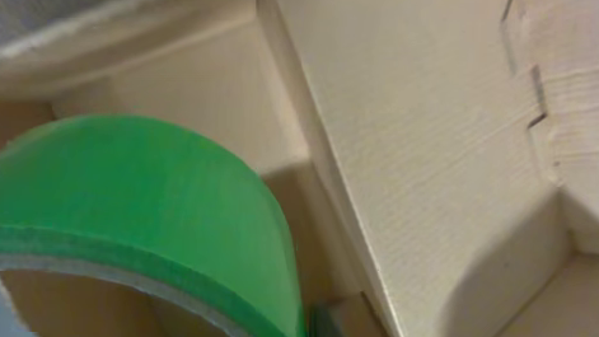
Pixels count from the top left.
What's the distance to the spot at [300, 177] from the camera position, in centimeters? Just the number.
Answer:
26.1
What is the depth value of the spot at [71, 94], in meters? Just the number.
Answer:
0.242
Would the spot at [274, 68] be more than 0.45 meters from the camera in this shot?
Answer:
No.
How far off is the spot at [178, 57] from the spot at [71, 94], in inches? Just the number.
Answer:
2.7
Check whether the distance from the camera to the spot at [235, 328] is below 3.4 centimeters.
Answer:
No.
